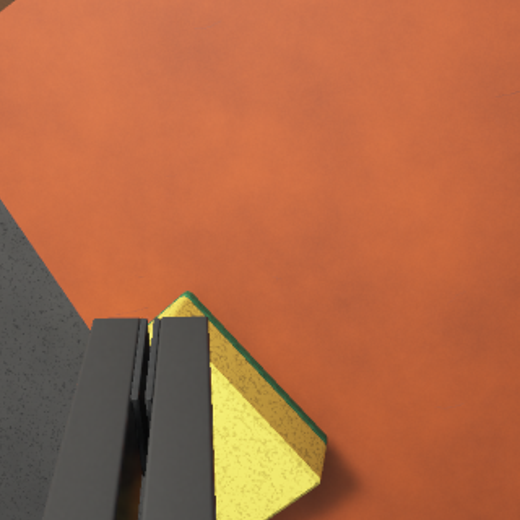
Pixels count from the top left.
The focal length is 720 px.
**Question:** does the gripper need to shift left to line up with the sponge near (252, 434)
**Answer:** nope

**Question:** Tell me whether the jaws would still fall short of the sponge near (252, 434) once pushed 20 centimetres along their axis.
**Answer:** nope

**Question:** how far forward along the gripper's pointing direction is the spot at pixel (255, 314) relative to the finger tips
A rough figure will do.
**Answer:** around 16 centimetres

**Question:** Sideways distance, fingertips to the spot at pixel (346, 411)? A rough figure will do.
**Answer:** 7 centimetres to the right

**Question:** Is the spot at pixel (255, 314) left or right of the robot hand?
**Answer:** right

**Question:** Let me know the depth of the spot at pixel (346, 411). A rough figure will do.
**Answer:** around 35 centimetres

